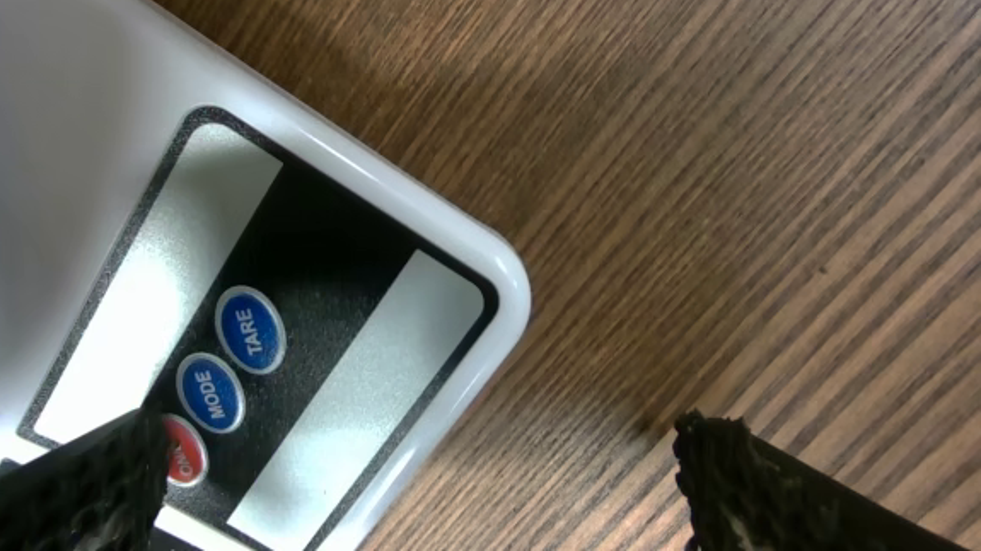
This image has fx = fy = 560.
The scale at pixel (190, 261) lies ahead of the gripper tips, along the gripper axis, by 0.5 cm.
To reach the scale at pixel (190, 261), the hand has to go left.
With the gripper as reference, the red button at pixel (190, 451) sits to the left.
Looking through the camera, the red button at pixel (190, 451) is about 9.6 cm away.
For the fingers to point right at the scale at pixel (190, 261), the wrist-cam view says move up.
